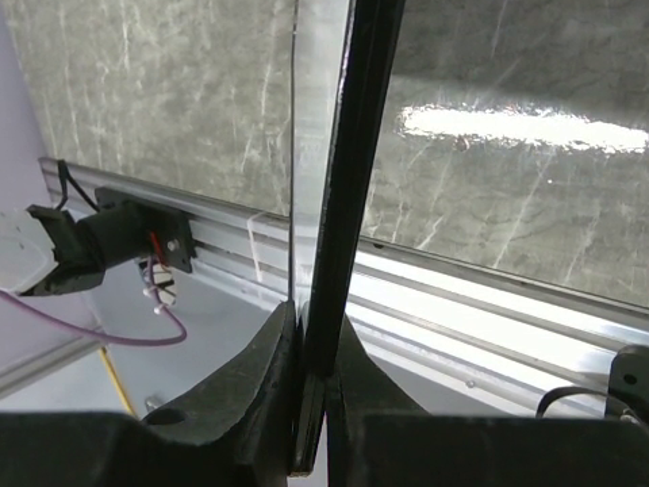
Is the spot at x=114, y=202 less than 1000 millimetres out from the lens? (yes/no)
Yes.

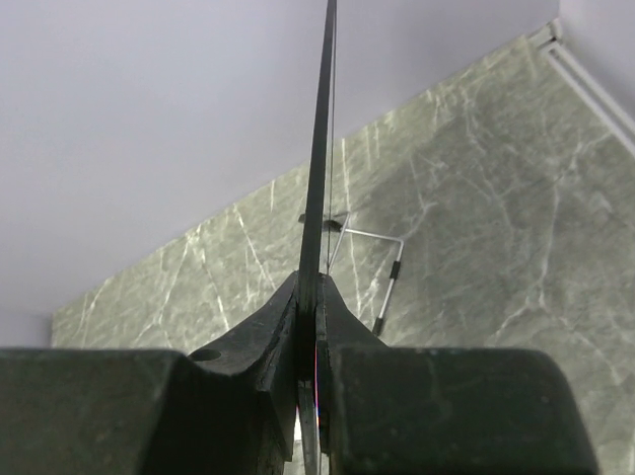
Is the spot at x=400, y=260 less than 300 millimetres out from the lens? (yes/no)
No.

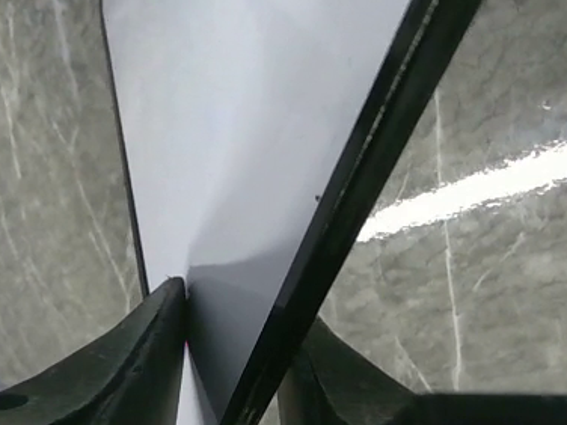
Is the spot at x=376, y=234 less than 580 millimetres out from the lens? (yes/no)
Yes.

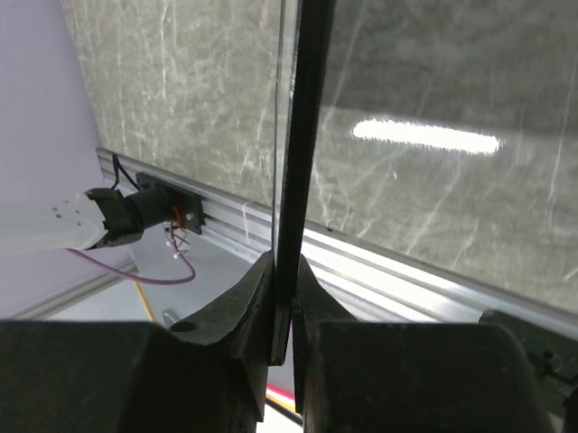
Is the spot at x=512, y=153 less than 500 millimetres out from the lens? (yes/no)
Yes.

